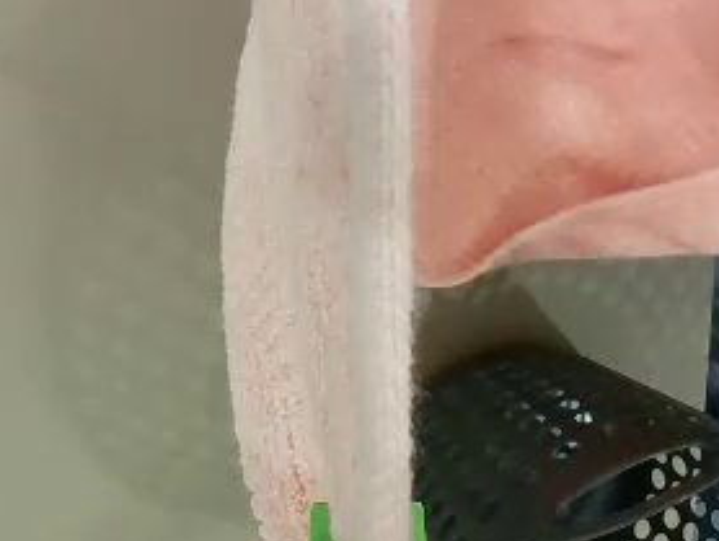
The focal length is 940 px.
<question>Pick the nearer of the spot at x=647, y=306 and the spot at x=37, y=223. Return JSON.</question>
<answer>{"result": "spot at x=37, y=223"}</answer>
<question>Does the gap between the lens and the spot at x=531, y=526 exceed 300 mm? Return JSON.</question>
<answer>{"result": true}</answer>
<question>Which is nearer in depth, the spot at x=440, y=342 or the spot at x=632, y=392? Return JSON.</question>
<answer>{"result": "spot at x=632, y=392"}</answer>
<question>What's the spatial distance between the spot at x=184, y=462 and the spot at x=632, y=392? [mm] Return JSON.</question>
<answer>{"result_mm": 270}</answer>
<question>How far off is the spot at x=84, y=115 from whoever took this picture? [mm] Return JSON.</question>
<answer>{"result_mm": 489}</answer>
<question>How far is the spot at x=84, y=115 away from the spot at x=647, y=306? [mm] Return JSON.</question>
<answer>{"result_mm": 385}</answer>
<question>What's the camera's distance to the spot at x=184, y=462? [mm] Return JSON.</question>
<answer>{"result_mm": 560}</answer>
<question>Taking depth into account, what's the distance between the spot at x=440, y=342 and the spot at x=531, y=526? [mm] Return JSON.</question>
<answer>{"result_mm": 204}</answer>
